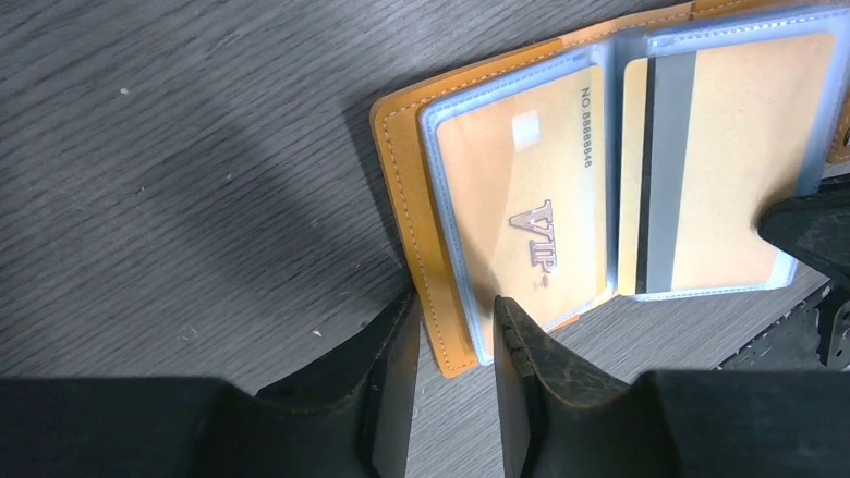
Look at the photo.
How far to the side of the end effector does the gold card near (x=524, y=145) lie? Answer in cm. Just the number. Count right as positive. Answer: 2.1
What forward advance puts the fingertips level with the gold card near (x=524, y=145)? Answer in cm. Just the number. Answer: 2.4
